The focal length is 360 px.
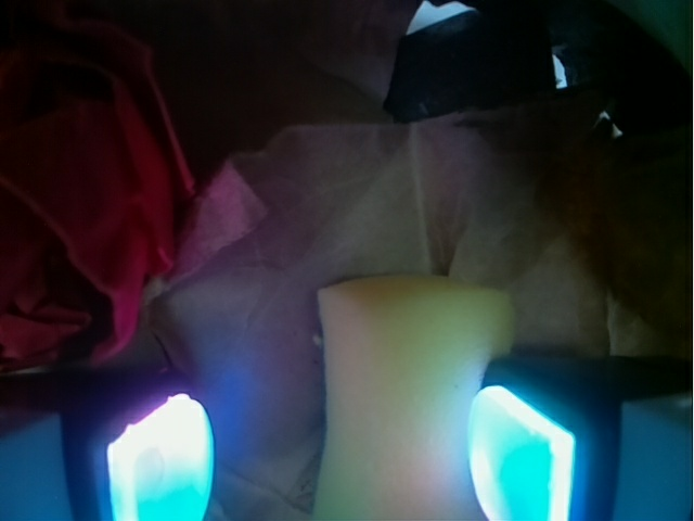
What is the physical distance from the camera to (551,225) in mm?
68

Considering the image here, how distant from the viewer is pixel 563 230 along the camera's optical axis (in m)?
0.067

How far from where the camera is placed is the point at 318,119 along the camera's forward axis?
0.068m

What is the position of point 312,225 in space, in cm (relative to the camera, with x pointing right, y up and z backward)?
(-0.3, 0.8, -7.1)

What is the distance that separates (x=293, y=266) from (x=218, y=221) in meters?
0.017

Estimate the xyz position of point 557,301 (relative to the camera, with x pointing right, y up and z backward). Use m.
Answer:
(0.046, -0.007, -0.070)

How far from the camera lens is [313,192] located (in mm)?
70

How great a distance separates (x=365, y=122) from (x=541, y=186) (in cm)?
3.6

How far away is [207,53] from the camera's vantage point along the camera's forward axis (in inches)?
2.42

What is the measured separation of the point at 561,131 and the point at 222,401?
81 mm

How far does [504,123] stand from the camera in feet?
0.216

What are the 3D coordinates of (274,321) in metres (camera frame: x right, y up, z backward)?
(-0.011, -0.011, -0.071)

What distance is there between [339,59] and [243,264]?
0.043 meters

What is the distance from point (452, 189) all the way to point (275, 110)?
0.038 m

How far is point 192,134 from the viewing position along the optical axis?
0.214ft

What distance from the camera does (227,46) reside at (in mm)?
62

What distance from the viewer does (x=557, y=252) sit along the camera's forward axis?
68 millimetres

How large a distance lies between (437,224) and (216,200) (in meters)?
0.044
